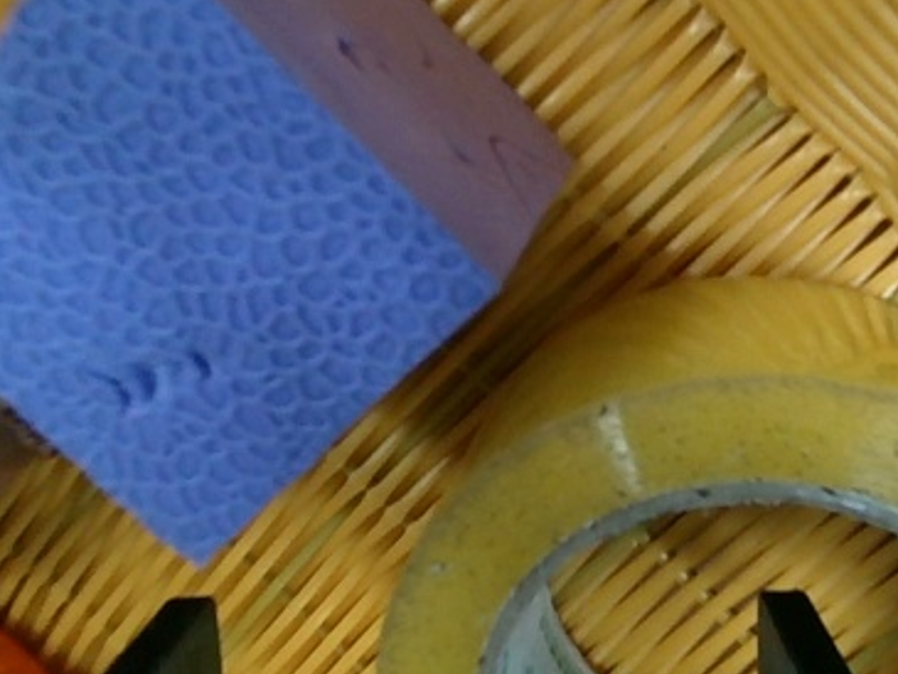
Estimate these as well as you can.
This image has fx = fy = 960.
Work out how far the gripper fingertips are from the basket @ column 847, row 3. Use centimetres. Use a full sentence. Distance from the claw tips to the basket is estimated at 11.3cm.
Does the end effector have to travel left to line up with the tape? Nope
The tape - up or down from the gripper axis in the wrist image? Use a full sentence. To point right at the tape, the image-frame shift for the gripper is up.
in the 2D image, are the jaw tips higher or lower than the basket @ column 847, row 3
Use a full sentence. The jaw tips are lower in the 2D image.
